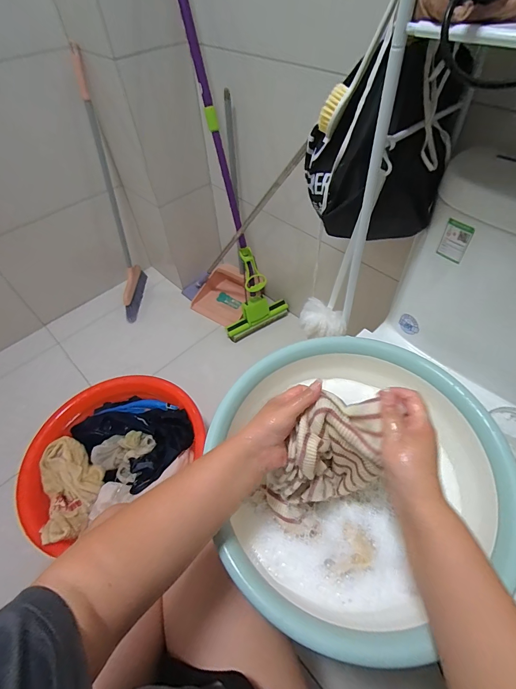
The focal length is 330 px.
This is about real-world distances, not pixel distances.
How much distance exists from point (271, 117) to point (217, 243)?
1.821 feet

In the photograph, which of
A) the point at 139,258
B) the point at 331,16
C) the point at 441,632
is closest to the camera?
the point at 441,632

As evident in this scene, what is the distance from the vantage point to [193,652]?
17.28 inches

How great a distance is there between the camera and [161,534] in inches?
12.37

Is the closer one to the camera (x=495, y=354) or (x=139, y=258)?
(x=495, y=354)

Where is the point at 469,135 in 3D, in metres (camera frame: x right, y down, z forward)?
(0.382, -0.377, 0.596)

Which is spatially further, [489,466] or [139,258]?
[139,258]

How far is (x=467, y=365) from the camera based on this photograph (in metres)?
0.64

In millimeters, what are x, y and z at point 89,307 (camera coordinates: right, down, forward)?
(-740, -162, 1456)

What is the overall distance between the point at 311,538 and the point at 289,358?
0.813ft

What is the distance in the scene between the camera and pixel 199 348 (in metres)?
1.32

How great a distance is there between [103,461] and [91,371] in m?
0.56

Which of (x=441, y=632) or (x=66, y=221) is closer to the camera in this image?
(x=441, y=632)

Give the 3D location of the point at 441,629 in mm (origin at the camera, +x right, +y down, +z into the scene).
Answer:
(152, 236, 275)

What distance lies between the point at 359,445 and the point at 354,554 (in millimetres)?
165

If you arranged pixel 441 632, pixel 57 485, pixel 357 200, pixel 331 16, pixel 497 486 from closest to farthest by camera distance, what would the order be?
pixel 441 632 < pixel 497 486 < pixel 357 200 < pixel 57 485 < pixel 331 16

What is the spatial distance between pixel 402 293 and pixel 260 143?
2.433 ft

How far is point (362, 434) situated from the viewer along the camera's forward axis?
14.73 inches

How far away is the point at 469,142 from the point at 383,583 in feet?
2.38

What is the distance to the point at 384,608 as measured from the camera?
0.40 metres

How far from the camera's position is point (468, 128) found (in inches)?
23.39

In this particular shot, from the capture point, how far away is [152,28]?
986 mm

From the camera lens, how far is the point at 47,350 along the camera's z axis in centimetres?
141.0
